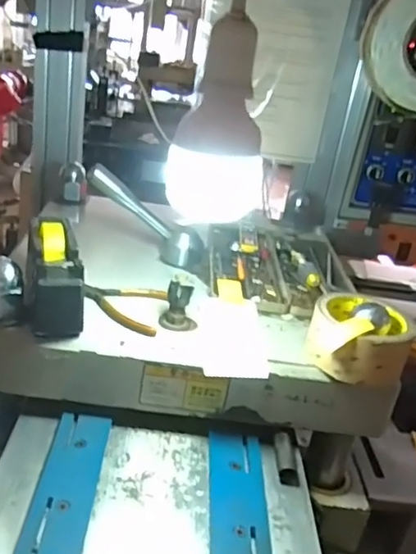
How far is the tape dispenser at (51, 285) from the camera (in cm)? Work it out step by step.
Opposite edges: (57, 217), (52, 338)
Real span ≈ 12.2 cm
Apparent span = √((57 − 52)² + (338 − 217)²) = 121 px
Focal length ≈ 570 px
Distance = focal length × real span ÷ apparent span = 570 × 12.2 ÷ 121 = 57.5 cm
